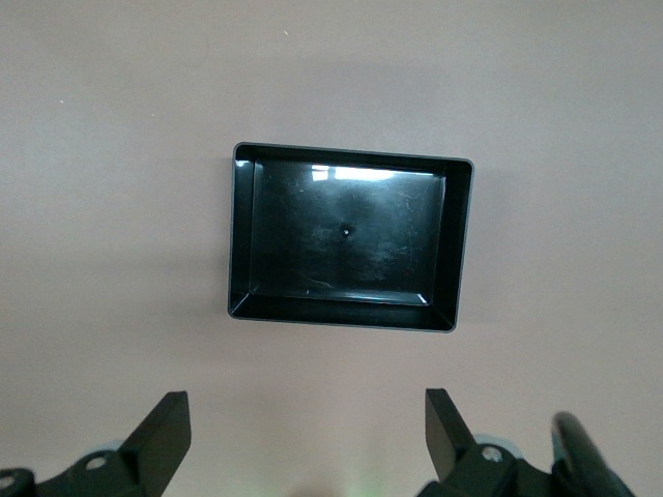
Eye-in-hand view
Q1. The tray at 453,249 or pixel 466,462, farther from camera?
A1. the tray at 453,249

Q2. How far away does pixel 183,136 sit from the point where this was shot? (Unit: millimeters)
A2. about 622 mm

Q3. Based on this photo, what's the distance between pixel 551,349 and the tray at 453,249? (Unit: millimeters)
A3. about 261 mm

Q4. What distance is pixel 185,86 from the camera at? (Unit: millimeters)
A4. about 611 mm

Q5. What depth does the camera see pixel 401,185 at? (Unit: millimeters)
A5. about 632 mm

